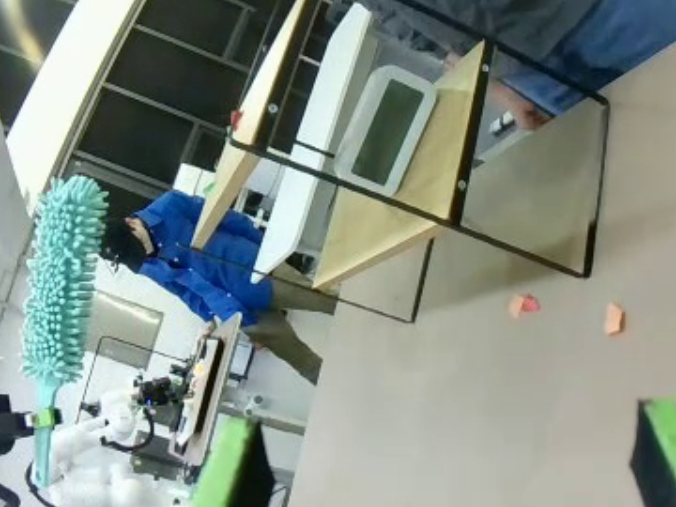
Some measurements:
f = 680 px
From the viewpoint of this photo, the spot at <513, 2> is 75 centimeters away.
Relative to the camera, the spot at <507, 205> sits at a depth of 83 centimeters.
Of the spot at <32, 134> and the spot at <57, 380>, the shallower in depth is the spot at <57, 380>.
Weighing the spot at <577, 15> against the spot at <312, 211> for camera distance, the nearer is the spot at <577, 15>.
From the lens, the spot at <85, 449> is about 245 centimeters away.
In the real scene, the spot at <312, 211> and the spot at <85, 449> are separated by 133 centimeters, point to point.
